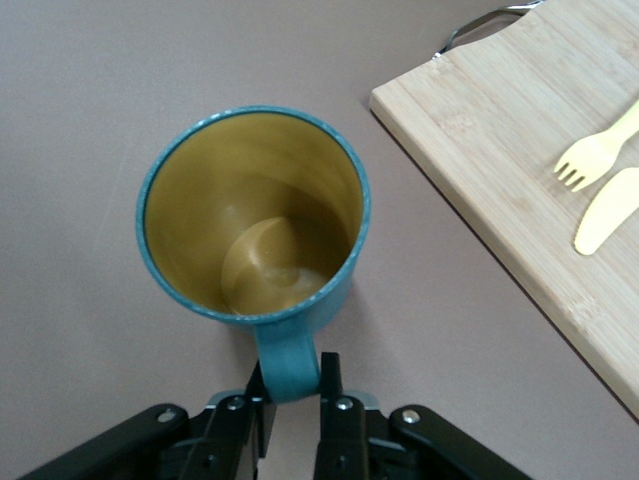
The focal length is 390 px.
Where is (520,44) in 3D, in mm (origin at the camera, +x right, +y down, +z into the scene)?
(146, -147, 282)

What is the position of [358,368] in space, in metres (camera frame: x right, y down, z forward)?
(0.020, 0.068, 0.211)

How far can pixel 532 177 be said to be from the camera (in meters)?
0.24

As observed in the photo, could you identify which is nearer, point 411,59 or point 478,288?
point 478,288

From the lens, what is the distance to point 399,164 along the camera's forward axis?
0.26 m

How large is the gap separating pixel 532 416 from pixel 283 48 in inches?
11.65

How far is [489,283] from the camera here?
231 mm

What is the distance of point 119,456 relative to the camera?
0.10 m

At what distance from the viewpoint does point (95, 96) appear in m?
0.28

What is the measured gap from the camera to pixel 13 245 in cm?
23.2

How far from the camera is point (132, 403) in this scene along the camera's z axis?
20.1 centimetres

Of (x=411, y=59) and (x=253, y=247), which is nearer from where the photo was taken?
(x=253, y=247)

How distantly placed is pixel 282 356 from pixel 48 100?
0.885 feet

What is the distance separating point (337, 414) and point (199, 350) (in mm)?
123

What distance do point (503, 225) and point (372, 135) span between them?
0.10 metres

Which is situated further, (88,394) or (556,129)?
(556,129)

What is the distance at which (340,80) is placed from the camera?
0.29m

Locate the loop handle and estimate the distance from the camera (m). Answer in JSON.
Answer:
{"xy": [288, 357], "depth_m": 0.131}
